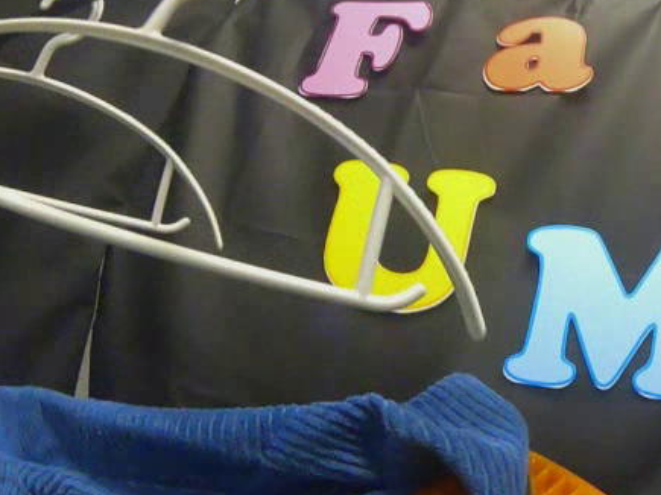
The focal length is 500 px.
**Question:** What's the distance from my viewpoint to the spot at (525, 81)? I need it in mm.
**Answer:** ~777 mm

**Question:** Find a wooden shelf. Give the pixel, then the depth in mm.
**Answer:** not in the image

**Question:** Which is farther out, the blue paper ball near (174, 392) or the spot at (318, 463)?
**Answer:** not visible

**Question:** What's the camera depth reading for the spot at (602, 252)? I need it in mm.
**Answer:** ~601 mm

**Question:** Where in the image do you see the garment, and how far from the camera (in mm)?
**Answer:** (170, 463), 158 mm

